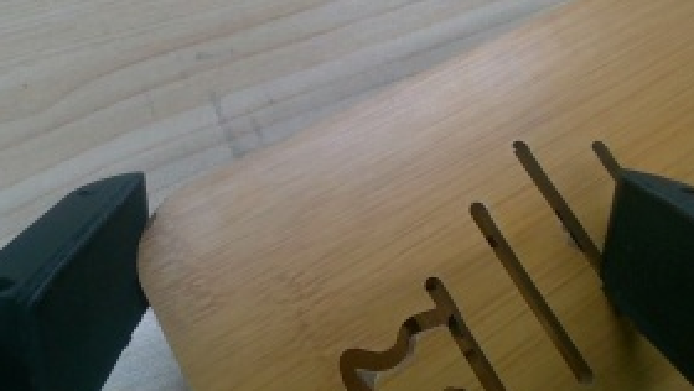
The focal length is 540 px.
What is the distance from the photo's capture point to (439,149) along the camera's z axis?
0.309 feet

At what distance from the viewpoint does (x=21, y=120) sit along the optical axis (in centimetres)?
15.4

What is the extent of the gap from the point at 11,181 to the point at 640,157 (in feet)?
0.511

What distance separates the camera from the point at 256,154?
0.294ft

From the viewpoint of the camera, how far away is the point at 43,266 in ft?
0.206

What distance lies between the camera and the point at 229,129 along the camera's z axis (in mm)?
161

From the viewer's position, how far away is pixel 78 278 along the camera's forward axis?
0.220 feet

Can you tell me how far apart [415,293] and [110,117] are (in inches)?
4.56

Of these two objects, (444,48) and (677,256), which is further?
(444,48)

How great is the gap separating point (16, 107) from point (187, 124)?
5.1cm

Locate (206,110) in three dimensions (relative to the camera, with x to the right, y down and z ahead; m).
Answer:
(-0.043, -0.026, 0.163)

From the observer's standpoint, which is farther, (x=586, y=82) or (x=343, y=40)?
(x=343, y=40)

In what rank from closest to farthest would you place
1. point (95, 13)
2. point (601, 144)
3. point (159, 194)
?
point (601, 144) < point (159, 194) < point (95, 13)

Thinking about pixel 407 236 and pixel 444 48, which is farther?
pixel 444 48

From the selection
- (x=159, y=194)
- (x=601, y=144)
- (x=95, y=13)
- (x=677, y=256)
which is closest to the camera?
(x=677, y=256)

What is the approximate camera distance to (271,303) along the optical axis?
0.083 m

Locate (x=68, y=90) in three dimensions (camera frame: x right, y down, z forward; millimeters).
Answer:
(-86, -32, 160)

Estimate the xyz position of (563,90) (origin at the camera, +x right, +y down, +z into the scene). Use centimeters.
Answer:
(4.0, -2.0, 10.1)

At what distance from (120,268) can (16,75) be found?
117 mm

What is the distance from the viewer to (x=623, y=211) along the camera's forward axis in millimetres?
84

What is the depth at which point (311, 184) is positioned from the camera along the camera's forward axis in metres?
0.089

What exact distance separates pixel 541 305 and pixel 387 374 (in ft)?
0.092
